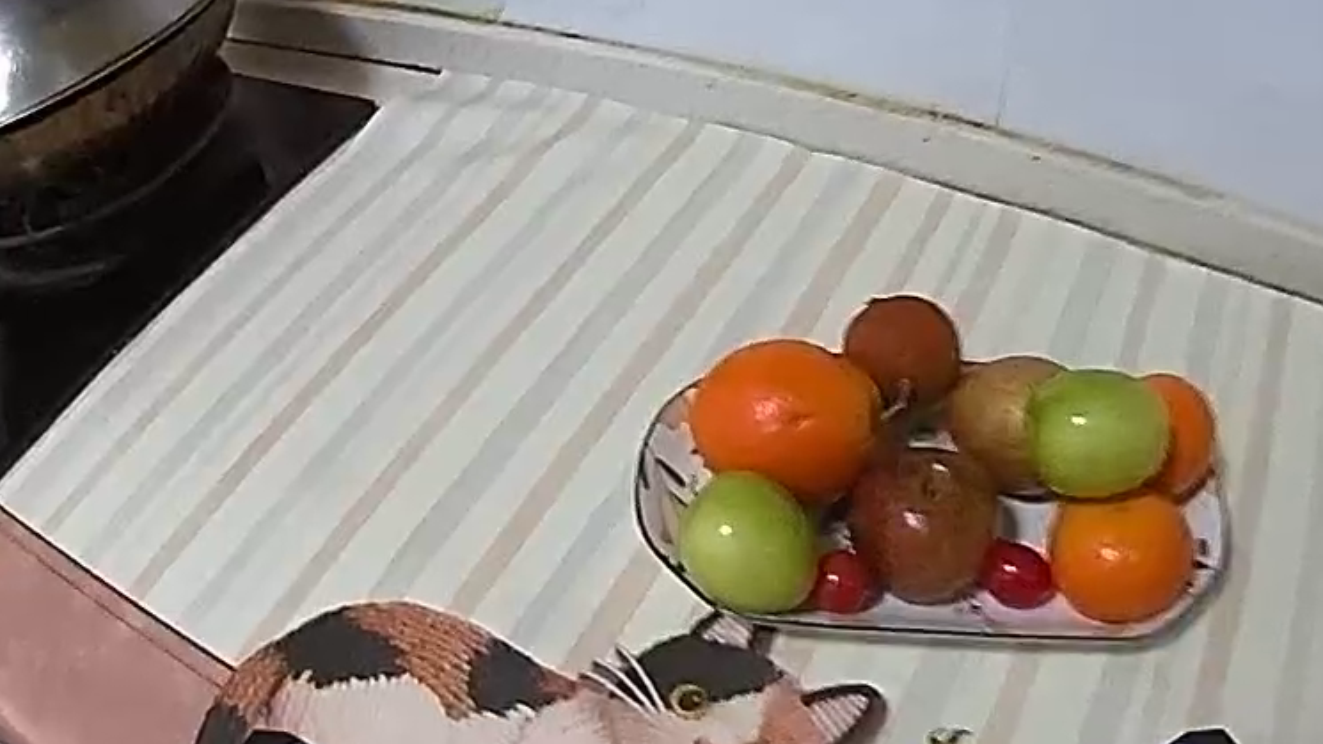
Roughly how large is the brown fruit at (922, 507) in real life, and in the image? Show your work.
Real size: about 6.5 cm
Edge pixels: (922, 448), (922, 602)
Size in the image = 602 - 448 = 154 px
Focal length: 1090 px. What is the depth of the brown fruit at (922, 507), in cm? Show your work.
Depth = focal length * real size / size in the image = 1090 * 6.5 / 154 = 46.0 cm
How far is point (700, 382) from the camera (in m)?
0.53
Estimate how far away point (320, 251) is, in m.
0.65
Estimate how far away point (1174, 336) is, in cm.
58.9
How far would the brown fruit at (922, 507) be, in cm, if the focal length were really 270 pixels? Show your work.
Depth = focal length * real size / size in the image = 270 * 6.5 / 154 = 11.4 cm
